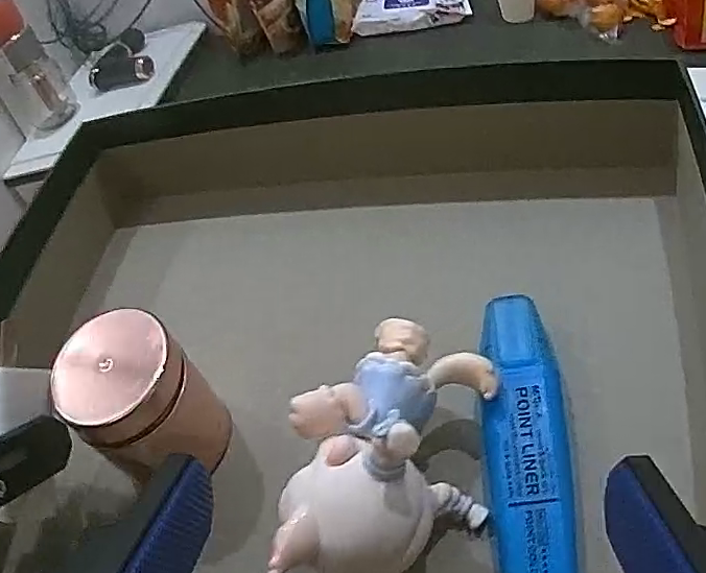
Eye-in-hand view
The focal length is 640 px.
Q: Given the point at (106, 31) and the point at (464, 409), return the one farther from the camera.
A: The point at (106, 31).
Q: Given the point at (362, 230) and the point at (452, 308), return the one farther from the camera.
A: The point at (362, 230).
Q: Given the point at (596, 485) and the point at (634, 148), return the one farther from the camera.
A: The point at (634, 148).
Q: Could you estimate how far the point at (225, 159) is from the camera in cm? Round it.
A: 30 centimeters.
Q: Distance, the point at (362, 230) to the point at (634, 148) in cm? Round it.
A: 12 centimeters.
